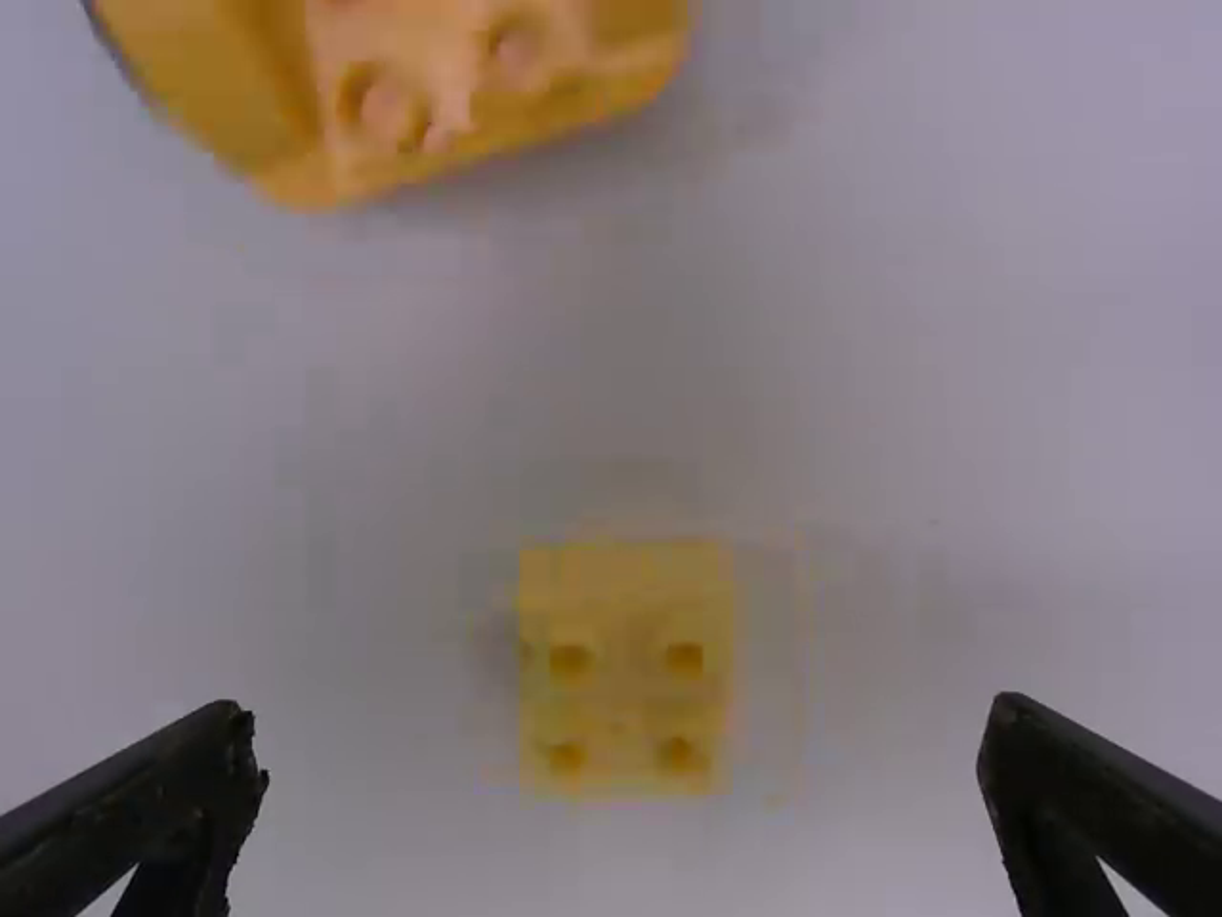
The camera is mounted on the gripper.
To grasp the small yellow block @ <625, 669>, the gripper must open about 0.030 meters.
